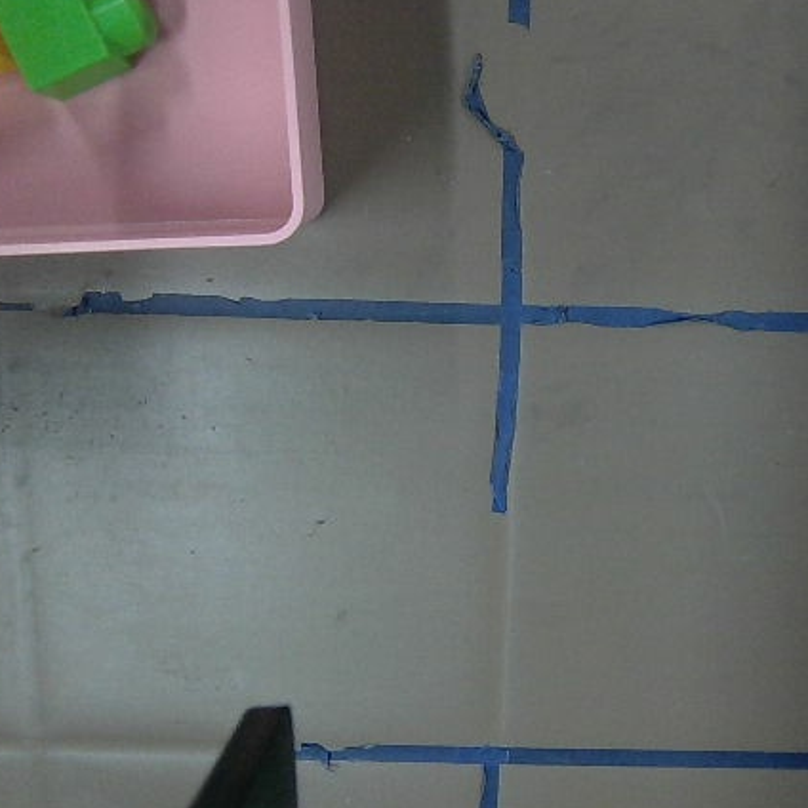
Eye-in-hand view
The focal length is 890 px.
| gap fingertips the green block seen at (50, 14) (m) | 0.370 |
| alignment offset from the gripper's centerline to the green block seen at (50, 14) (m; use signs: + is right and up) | [-0.201, 0.199] |
